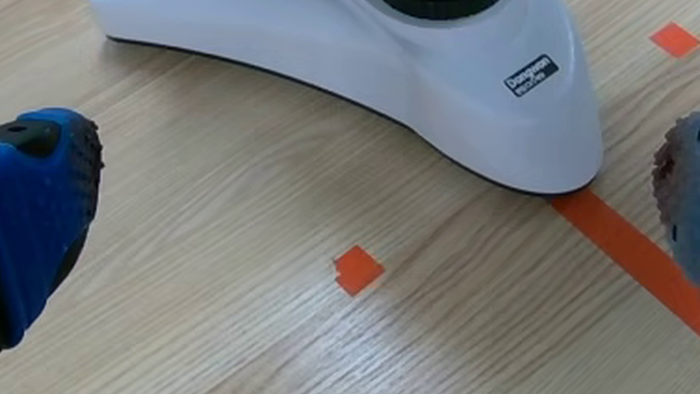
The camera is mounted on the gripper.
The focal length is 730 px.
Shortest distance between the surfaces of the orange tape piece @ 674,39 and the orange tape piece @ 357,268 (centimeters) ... 20
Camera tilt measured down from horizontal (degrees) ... 57
